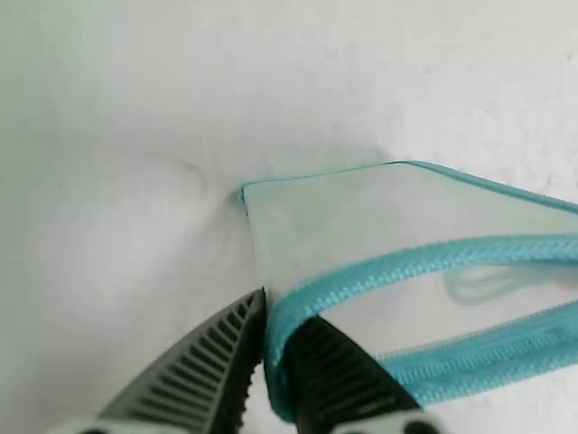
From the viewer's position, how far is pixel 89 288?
0.972ft

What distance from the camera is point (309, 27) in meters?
0.312

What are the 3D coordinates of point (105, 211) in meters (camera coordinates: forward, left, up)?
(0.302, 0.135, 0.004)

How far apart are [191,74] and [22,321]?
219mm

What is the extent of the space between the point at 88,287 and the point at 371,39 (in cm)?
27.8

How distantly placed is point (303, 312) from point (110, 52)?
0.949 feet

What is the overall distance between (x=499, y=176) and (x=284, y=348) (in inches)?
9.89

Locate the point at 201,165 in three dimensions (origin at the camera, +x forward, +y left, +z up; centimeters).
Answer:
(30.4, 6.5, 3.7)

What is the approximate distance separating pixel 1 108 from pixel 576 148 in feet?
1.415

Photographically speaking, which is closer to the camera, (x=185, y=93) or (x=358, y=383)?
(x=358, y=383)

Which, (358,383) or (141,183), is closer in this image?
(358,383)

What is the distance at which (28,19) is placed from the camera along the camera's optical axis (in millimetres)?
315

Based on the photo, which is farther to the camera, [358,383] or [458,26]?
[458,26]

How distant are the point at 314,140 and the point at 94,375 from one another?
0.231m

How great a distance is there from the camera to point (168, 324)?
293 mm

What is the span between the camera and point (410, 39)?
0.309 meters

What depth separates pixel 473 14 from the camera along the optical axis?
310 mm

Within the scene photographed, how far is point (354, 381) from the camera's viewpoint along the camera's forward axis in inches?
3.67

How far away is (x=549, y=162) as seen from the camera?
300 mm

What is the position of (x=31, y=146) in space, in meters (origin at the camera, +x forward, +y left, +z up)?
(0.307, 0.193, 0.052)

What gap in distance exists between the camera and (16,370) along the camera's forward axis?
292 millimetres
